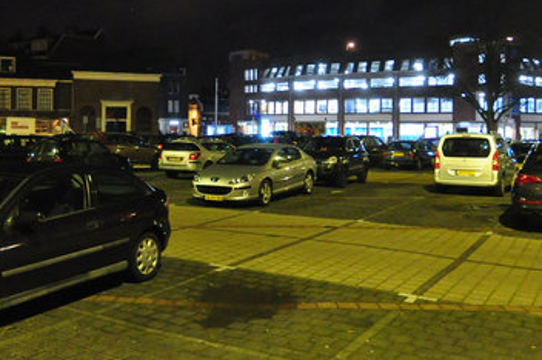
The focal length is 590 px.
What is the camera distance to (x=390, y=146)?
98.4ft

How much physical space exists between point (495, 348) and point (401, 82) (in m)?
77.1

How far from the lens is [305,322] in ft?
20.1

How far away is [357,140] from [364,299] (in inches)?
759

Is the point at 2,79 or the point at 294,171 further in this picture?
the point at 2,79

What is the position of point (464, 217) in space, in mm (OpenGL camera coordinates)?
(4186, -772, -13496)

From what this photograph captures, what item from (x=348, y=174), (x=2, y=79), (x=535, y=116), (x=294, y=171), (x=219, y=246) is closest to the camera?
(x=219, y=246)

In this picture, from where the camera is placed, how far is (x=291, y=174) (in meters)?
16.2

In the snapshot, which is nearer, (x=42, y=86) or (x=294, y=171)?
(x=294, y=171)

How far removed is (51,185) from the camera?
623cm

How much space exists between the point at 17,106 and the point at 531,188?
47346 millimetres

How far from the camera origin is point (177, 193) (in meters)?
17.9

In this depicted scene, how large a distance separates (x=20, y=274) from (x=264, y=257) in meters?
4.09

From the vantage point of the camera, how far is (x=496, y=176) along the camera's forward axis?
17.3 metres

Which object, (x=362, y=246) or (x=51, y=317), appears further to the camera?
(x=362, y=246)

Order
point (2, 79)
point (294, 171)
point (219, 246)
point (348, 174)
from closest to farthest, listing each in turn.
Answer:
point (219, 246)
point (294, 171)
point (348, 174)
point (2, 79)

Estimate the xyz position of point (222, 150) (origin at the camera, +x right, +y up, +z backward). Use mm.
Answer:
(-2057, 1287, -24334)

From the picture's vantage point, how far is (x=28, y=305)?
645cm

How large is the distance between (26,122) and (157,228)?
40965 mm

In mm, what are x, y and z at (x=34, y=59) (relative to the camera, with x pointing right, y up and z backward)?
(-22501, 11480, -53850)

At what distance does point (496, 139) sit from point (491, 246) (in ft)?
29.4

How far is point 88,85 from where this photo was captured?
171 ft

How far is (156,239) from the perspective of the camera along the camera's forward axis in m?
7.70
